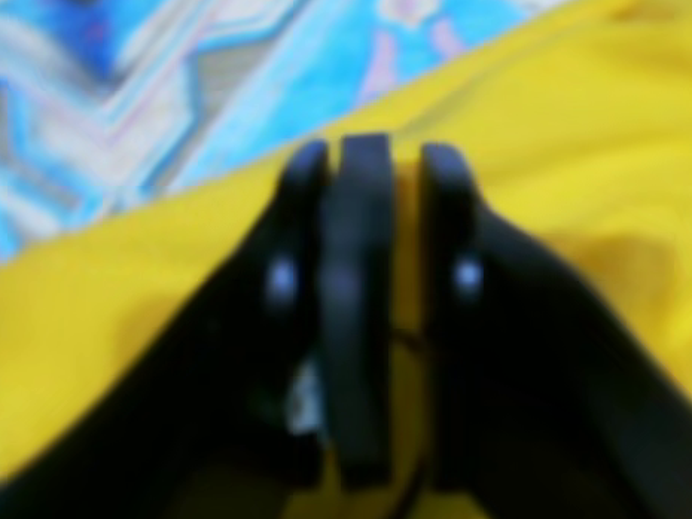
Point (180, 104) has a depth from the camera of 162 millimetres.
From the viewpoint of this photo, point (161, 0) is 165 millimetres away.
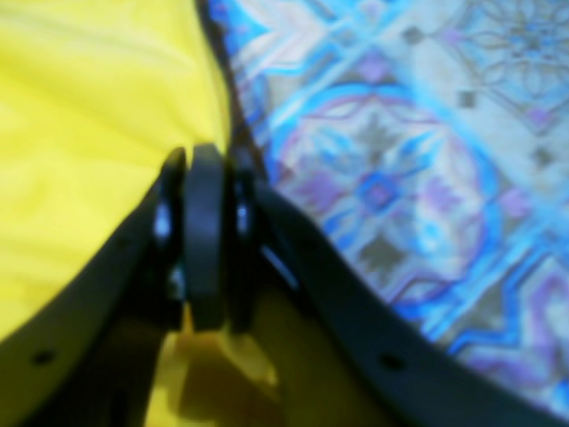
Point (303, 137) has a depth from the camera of 164 millimetres.
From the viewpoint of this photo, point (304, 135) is 165 millimetres away.
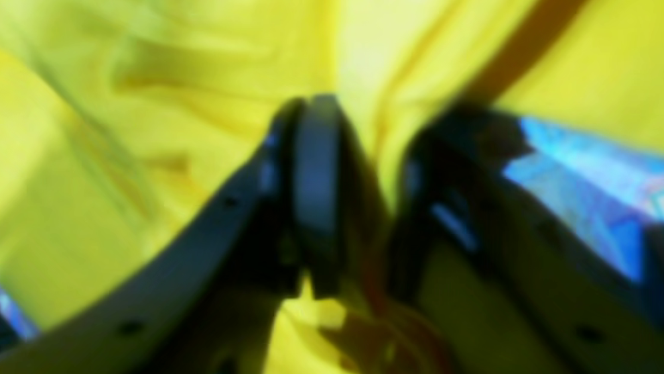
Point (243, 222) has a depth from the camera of 78 millimetres.
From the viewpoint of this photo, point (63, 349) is 55 millimetres away.
